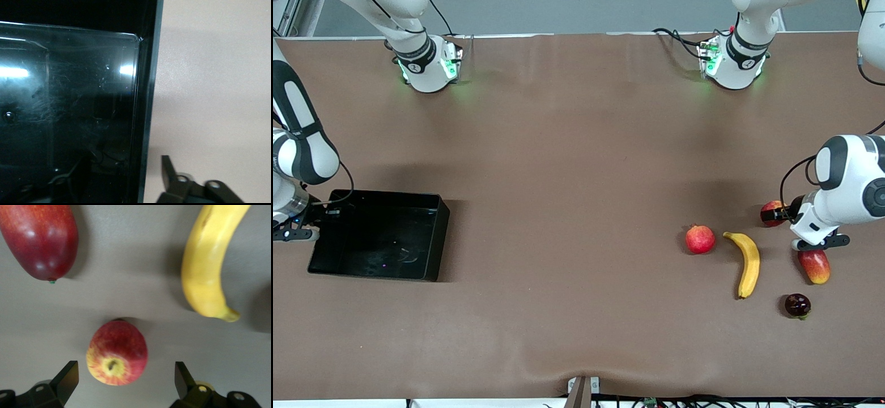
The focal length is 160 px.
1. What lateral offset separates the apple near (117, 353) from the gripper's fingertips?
0.9 centimeters to the left
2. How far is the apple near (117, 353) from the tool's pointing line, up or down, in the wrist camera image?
1.6 centimeters up
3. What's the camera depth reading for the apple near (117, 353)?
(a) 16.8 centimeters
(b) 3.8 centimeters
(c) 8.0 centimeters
a
